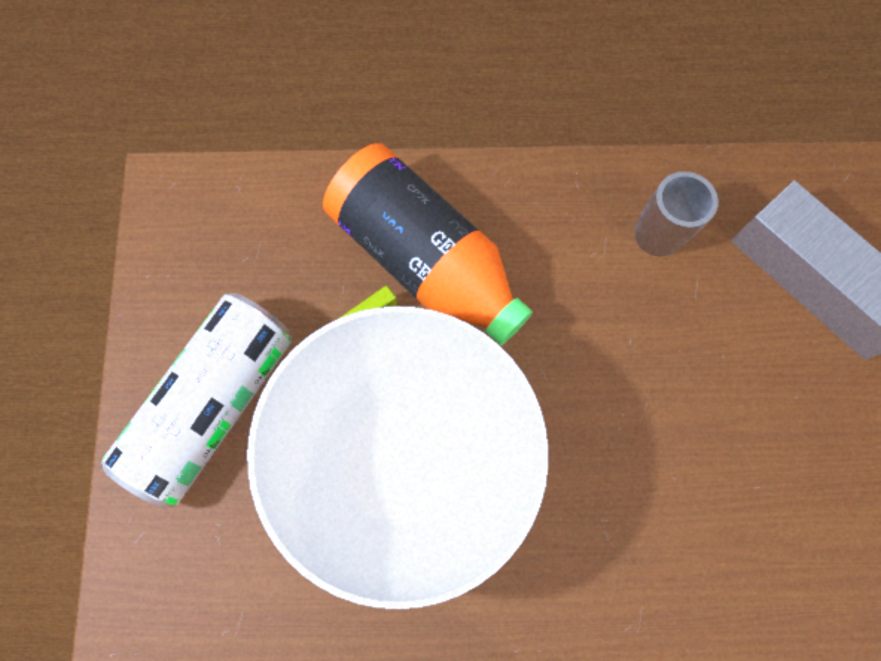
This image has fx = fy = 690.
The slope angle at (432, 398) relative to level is 49°.
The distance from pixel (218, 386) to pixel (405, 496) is 137 mm.
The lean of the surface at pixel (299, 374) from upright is 14°.
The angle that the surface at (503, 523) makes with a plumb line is 21°.
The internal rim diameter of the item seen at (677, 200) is 32 mm.
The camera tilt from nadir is 17°.
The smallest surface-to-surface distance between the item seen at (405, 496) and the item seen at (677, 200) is 149 mm.
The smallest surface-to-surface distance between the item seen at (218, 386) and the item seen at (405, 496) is 33 mm.
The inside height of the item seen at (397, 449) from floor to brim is 81 mm.
